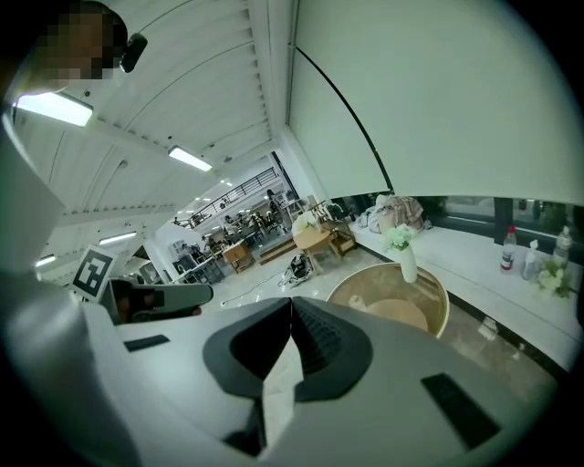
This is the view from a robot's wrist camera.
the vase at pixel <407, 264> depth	506 millimetres
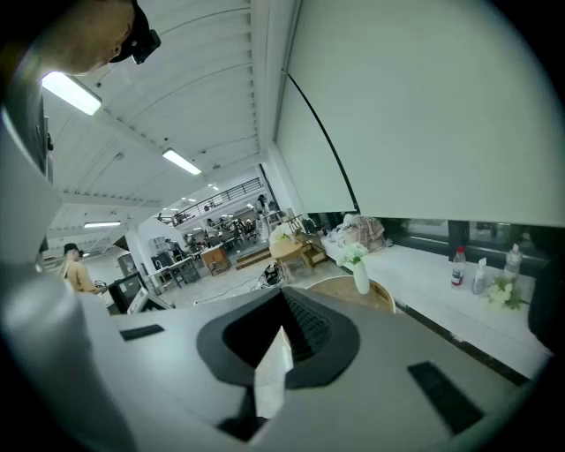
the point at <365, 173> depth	934 millimetres
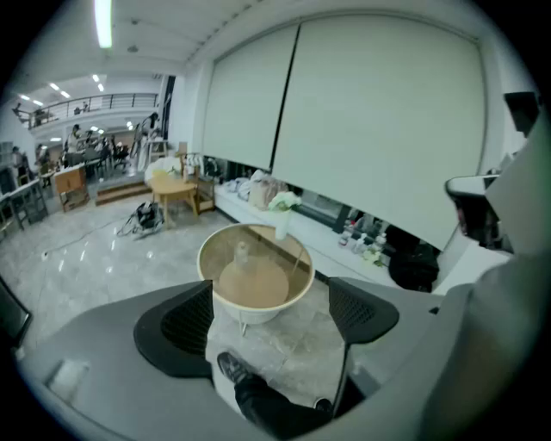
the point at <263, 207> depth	1245 millimetres
